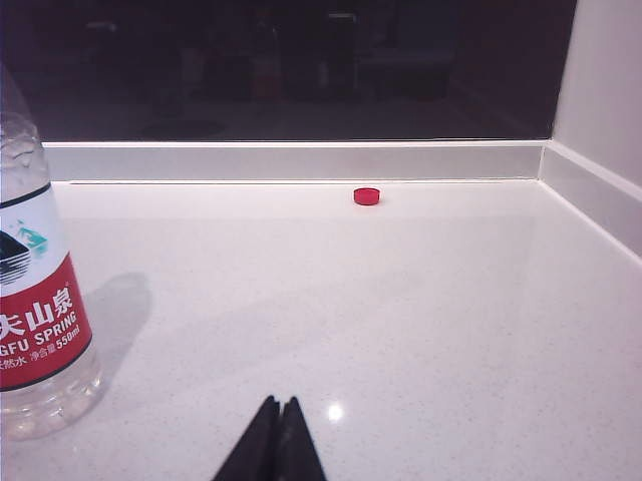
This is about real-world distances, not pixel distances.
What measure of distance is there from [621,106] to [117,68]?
2.059 ft

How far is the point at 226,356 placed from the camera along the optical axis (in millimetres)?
302

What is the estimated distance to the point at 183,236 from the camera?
18.87 inches

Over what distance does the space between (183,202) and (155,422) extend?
1.219 ft

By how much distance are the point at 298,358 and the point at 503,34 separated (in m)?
0.528

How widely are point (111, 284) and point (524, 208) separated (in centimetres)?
45.8

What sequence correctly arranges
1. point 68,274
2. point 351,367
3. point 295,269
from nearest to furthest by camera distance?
point 68,274
point 351,367
point 295,269

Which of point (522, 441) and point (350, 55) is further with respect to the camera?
point (350, 55)

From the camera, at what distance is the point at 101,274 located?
405 millimetres

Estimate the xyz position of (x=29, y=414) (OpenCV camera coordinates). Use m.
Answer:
(-0.150, 0.089, 0.231)

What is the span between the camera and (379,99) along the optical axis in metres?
0.640

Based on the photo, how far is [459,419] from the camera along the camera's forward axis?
0.252 metres

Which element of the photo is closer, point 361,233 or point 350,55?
point 361,233

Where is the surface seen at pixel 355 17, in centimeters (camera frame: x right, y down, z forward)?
(3.8, -29.0, 59.8)

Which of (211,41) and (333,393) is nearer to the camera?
(333,393)

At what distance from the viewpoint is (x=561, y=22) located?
0.600 metres

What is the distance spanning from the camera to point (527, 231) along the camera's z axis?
491 millimetres

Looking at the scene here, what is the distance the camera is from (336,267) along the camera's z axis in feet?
1.366

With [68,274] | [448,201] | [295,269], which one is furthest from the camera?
[448,201]

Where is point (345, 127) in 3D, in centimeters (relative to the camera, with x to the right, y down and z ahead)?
(2.7, -16.0, 65.6)

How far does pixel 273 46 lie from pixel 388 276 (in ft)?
1.249

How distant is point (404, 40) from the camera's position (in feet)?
1.998

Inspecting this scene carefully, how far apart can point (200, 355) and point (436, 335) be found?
16.3cm
